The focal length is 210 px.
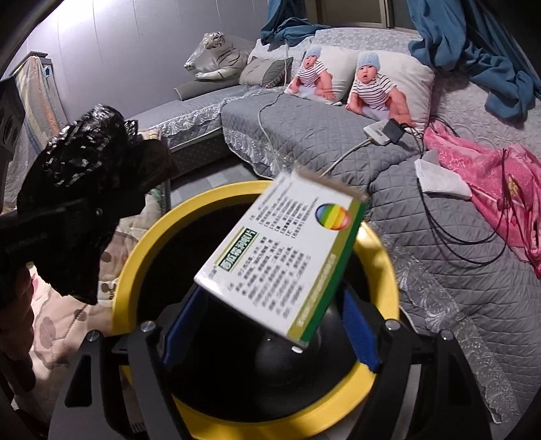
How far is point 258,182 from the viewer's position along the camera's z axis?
248 mm

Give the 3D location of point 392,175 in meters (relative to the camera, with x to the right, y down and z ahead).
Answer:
(0.289, -0.131, 0.423)

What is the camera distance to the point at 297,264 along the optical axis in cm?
10.1

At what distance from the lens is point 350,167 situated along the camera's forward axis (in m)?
0.467

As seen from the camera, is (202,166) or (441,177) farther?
(202,166)

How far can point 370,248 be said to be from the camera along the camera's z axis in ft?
0.576

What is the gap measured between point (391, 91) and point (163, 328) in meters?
0.934

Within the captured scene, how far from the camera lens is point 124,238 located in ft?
0.752

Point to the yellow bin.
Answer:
[260,418]

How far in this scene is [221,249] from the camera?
0.355 feet

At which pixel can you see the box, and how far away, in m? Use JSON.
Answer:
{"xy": [283, 260], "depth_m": 0.103}

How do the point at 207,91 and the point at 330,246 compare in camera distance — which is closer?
the point at 330,246

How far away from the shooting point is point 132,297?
0.172 metres

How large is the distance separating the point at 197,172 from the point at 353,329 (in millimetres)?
1405

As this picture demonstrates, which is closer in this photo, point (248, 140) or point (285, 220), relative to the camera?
point (285, 220)

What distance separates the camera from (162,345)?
6.3cm

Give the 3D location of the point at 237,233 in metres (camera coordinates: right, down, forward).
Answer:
(-0.018, 0.002, 0.113)

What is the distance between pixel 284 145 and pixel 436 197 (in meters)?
0.482

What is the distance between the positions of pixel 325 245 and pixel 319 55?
1.193 metres
